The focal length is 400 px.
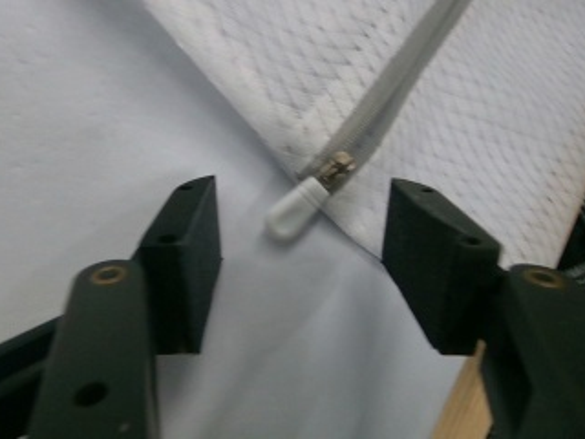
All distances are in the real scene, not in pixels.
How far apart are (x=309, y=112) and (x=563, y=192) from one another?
12.1 centimetres

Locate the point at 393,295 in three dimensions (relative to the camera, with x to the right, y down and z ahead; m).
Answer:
(0.032, 0.024, 0.129)

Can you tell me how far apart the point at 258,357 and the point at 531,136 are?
0.149m

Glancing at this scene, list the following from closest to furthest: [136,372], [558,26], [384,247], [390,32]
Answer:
[136,372] → [384,247] → [390,32] → [558,26]

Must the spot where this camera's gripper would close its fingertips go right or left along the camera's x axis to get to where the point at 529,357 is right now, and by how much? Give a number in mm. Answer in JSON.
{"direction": "right", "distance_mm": 30}

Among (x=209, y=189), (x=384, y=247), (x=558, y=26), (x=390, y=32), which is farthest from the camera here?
(x=558, y=26)

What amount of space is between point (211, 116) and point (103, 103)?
0.102 feet

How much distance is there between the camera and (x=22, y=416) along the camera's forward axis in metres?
0.060

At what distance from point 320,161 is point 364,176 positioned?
0.018 metres

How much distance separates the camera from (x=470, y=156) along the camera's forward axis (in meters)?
0.161

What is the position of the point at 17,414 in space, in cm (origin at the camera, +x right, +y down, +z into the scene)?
(-4.3, 3.0, 6.0)

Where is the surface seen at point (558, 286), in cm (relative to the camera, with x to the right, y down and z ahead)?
(4.7, 1.2, 7.1)

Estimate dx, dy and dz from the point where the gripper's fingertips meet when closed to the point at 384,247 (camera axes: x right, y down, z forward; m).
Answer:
(0.021, 0.006, 0.003)

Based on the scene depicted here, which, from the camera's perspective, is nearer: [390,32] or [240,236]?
[240,236]

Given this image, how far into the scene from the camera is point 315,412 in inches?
4.41

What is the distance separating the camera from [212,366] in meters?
0.105

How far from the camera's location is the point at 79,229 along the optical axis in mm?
101

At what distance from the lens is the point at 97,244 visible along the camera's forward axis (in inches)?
4.01

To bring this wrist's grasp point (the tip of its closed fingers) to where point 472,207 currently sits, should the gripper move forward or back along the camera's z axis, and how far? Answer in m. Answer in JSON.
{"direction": "forward", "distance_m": 0.044}

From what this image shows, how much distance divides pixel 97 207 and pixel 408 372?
4.10 inches

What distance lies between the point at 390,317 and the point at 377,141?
0.200 ft

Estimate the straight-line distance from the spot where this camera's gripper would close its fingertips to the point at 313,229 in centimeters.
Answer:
1.2

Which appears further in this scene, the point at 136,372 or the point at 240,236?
the point at 240,236

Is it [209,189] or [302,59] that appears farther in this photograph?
[302,59]

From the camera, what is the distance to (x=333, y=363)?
0.117m

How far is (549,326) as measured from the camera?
0.062m

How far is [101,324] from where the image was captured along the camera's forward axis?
58 millimetres
